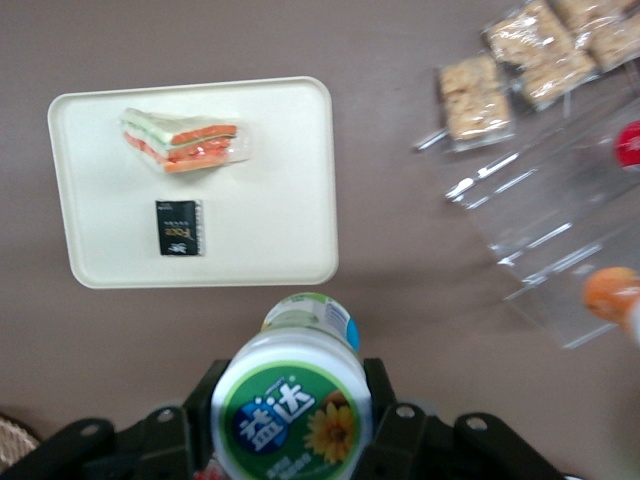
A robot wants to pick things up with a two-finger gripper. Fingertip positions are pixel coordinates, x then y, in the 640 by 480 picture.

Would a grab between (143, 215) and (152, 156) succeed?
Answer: No

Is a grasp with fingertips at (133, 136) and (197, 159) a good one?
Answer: No

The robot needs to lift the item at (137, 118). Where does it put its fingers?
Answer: [[156, 182], [168, 108]]

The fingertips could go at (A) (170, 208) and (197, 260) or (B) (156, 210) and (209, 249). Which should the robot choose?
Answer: B

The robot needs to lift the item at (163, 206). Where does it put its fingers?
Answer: [[185, 195], [185, 258]]

